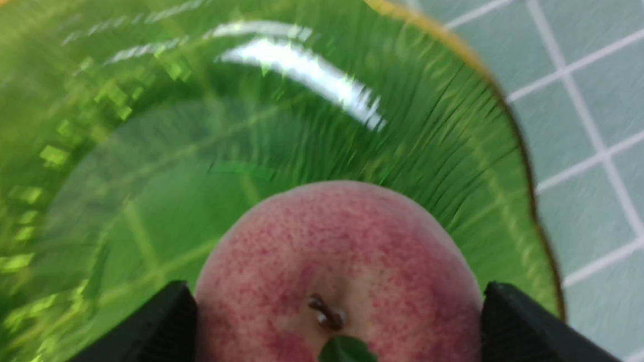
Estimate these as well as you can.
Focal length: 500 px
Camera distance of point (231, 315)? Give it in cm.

10.1 cm

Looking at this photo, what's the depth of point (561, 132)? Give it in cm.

25.0 cm

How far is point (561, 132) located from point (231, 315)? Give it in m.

0.209 m

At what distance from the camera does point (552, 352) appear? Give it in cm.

8.4 cm

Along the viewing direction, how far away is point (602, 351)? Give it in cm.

8.4 cm

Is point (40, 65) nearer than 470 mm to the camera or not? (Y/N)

Y

